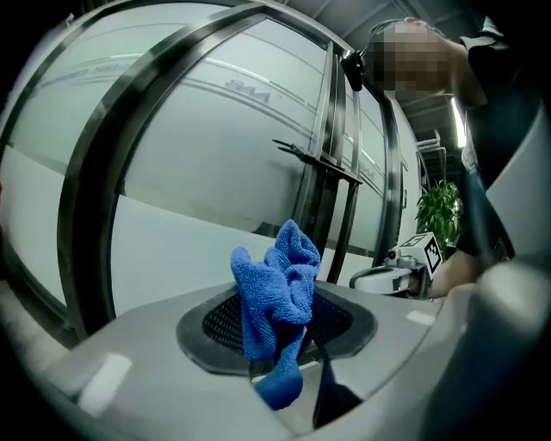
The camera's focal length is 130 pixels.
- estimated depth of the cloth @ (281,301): 7.8 cm.
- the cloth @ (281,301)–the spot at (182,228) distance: 39.6 cm.
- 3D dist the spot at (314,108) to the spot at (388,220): 93.5 cm.
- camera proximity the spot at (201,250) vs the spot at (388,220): The spot at (201,250).
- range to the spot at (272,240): 47.1 cm.
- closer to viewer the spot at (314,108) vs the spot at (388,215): The spot at (314,108).
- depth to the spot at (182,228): 35.0 cm.
